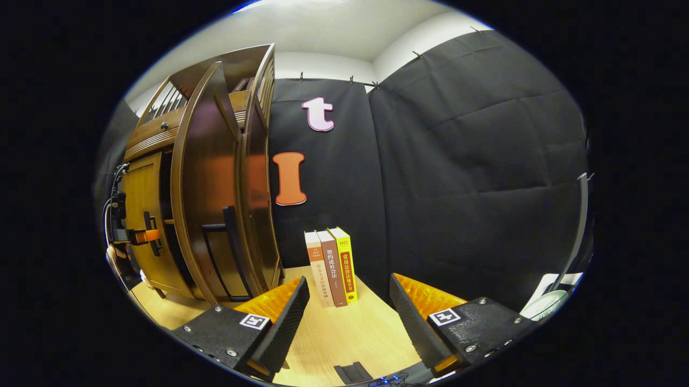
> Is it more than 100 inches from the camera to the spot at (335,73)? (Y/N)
N.
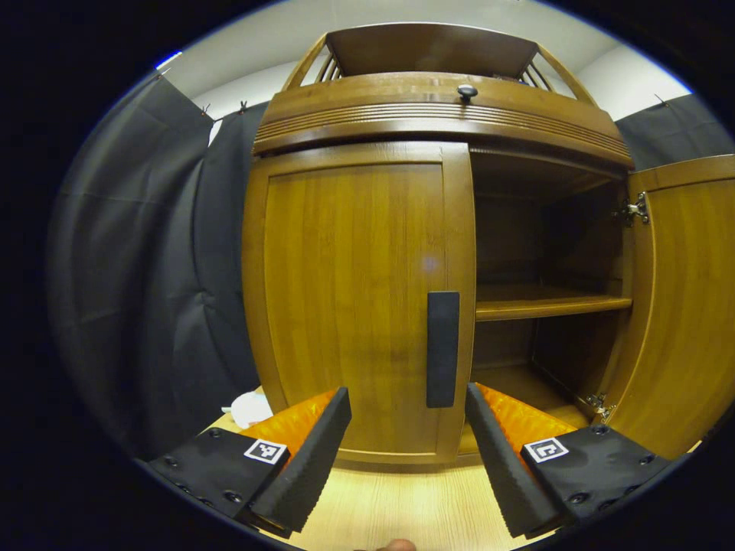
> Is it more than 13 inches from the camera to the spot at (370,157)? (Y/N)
N.
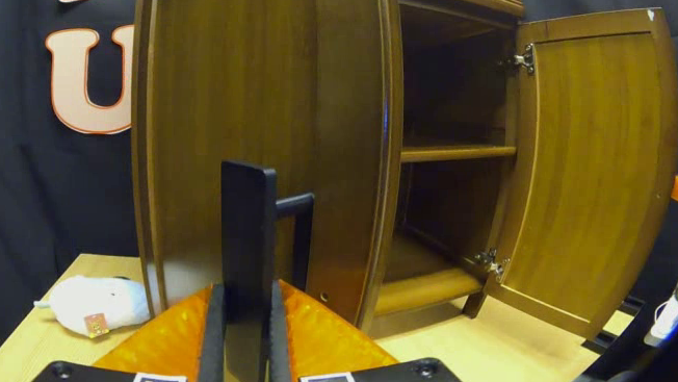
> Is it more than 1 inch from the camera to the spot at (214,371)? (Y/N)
Y.
